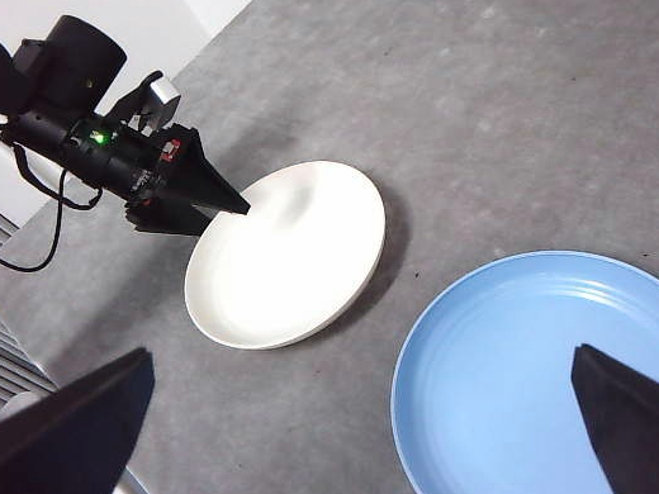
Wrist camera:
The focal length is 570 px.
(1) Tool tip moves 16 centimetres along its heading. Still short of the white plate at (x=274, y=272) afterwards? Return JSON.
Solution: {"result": true}
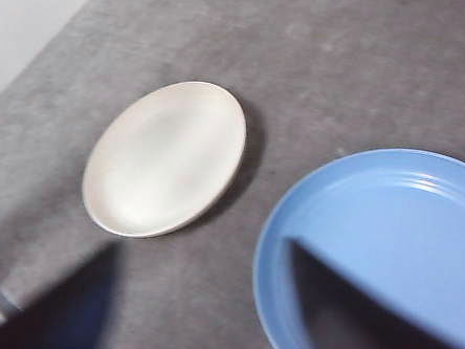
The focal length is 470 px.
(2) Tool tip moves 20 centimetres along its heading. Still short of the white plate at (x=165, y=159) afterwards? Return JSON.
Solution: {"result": true}
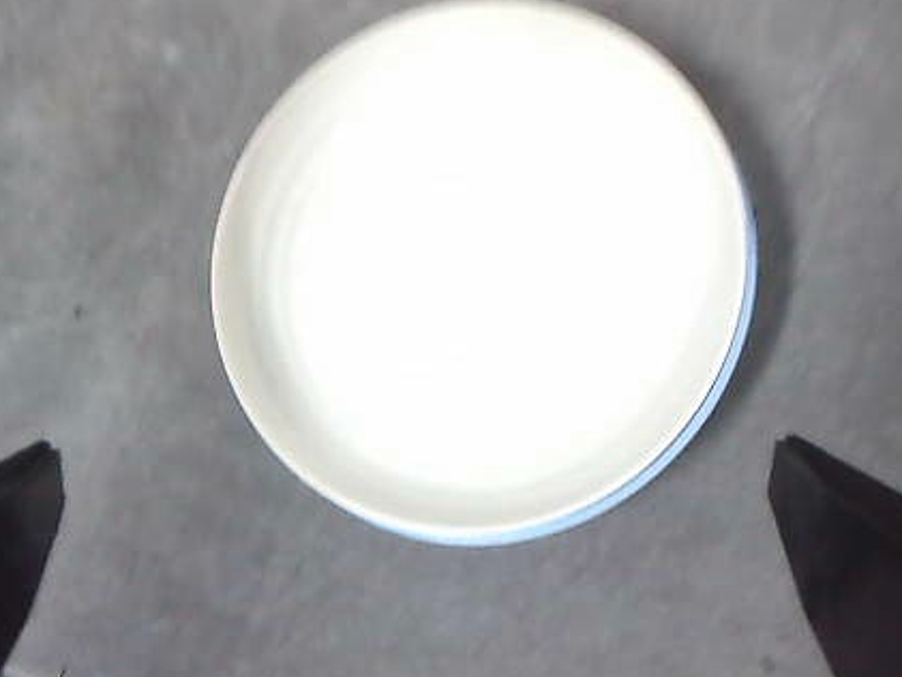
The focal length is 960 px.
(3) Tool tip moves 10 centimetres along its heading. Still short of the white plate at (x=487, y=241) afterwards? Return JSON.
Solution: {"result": true}
